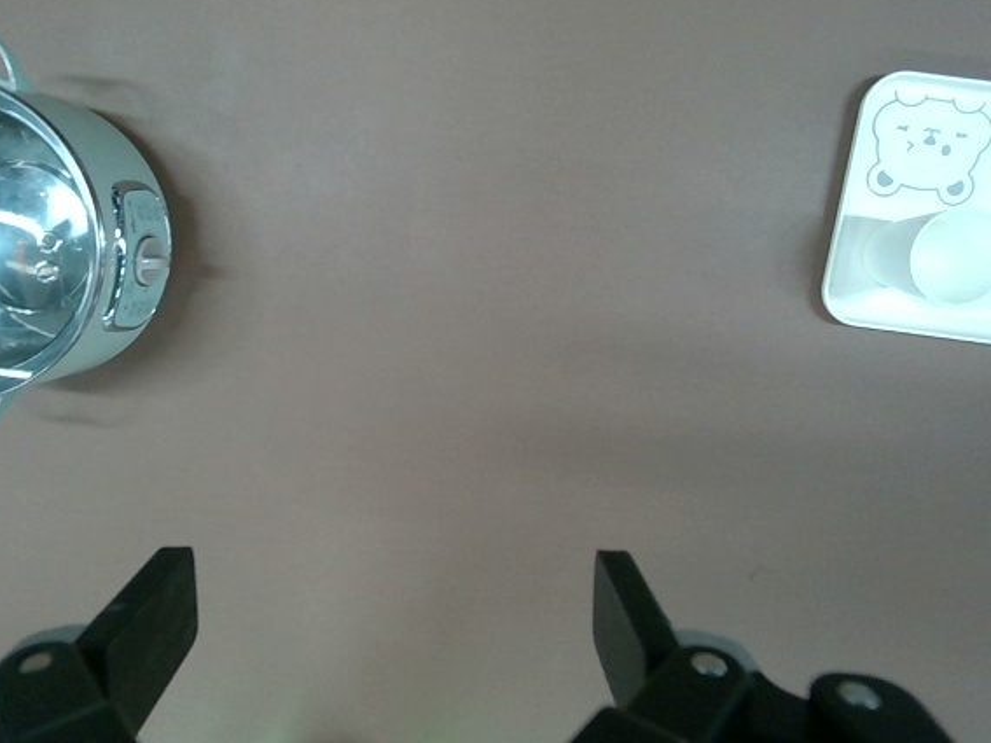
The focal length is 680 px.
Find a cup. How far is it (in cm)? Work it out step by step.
Pixel: (934, 257)
Opposite edges: (927, 215), (927, 299)
Apparent size = 299 - 215 = 84 px
Real size: about 6.5 cm
Distance = focal length * real size / apparent size = 680 * 6.5 / 84 = 52.6 cm
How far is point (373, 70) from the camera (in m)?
0.602
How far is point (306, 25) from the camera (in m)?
0.599
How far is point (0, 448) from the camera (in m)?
0.668
